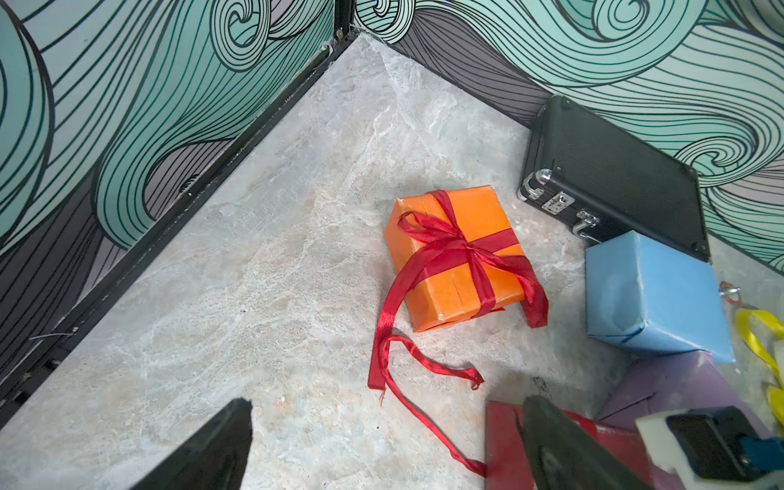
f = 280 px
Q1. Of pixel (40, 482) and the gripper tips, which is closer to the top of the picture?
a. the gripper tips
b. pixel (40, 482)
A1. a. the gripper tips

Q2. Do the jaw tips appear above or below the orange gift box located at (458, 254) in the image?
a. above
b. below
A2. b. below

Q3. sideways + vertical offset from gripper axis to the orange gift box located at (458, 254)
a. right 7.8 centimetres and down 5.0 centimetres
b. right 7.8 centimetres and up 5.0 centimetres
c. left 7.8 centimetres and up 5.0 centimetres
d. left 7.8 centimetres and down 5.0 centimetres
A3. a. right 7.8 centimetres and down 5.0 centimetres

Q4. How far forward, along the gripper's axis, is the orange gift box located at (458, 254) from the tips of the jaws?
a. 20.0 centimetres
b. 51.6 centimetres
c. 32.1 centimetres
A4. a. 20.0 centimetres

